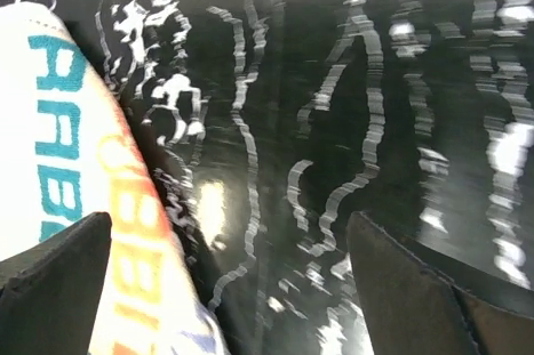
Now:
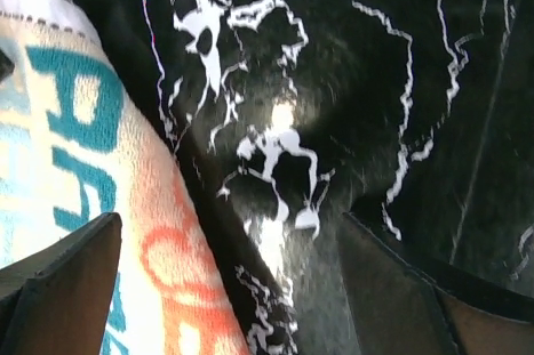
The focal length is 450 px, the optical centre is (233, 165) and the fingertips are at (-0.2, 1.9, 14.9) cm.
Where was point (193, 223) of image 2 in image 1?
[129, 133]
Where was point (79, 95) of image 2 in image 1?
[60, 59]
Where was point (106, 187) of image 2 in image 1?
[74, 113]
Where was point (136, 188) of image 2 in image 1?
[93, 112]
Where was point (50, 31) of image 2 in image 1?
[43, 27]
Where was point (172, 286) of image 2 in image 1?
[116, 169]
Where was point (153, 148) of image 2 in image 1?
[104, 91]
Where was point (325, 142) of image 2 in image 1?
[203, 81]
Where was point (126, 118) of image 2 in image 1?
[88, 73]
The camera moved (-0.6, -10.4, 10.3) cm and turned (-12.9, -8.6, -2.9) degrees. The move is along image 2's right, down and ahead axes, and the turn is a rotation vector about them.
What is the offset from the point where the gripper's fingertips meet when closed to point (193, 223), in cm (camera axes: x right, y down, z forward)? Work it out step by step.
Match in image 1: (129, 133)
Lens distortion: small
With the camera's turn undone = (129, 133) rotated by (12.9, 8.6, 2.9) degrees = (200, 26)
Shift in y = 26 - 223 = -197 px
Pixels from centre = 26 - 165 = -139 px
Depth = (focal length * move down - pixels from centre * move ahead) / shift = (450 * (-10.4) - (-139) * 10.3) / (-197) = (-4680 - (-1431.7)) / (-197) = -3248.3 / (-197) = 16.5 cm
Right of the camera = (x - centre x) * depth / focal length = (193 - 233) * 16.5 / 450 = -1.5 cm
Down from the camera = (y - centre y) * depth / focal length = (223 - 165) * 16.5 / 450 = 2.1 cm
Offset = (right, down, depth) - fingertips = (-1.5, 2.1, 16.5) - (-0.2, 1.9, 14.9) = (-1.3, 0.2, 1.6) cm
Between the fingers? maybe
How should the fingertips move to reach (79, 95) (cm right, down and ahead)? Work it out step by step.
Match in image 1: (60, 59)
Lens distortion: small
With the camera's turn undone = (60, 59) rotated by (12.9, 8.6, 2.9) degrees = (131, -56)
Shift in y = -56 - 95 = -151 px
Pixels from centre = -56 - 165 = -221 px
Depth = (focal length * move down - pixels from centre * move ahead) / shift = (450 * (-10.4) - (-221) * 10.3) / (-151) = (-4680 - (-2276.3)) / (-151) = -2403.7 / (-151) = 15.9 cm
Right of the camera = (x - centre x) * depth / focal length = (79 - 233) * 15.9 / 450 = -5.4 cm
Down from the camera = (y - centre y) * depth / focal length = (95 - 165) * 15.9 / 450 = -2.5 cm
Offset = (right, down, depth) - fingertips = (-5.4, -2.5, 15.9) - (-0.2, 1.9, 14.9) = (-5.2, -4.4, 1.0) cm
Between the fingers? no
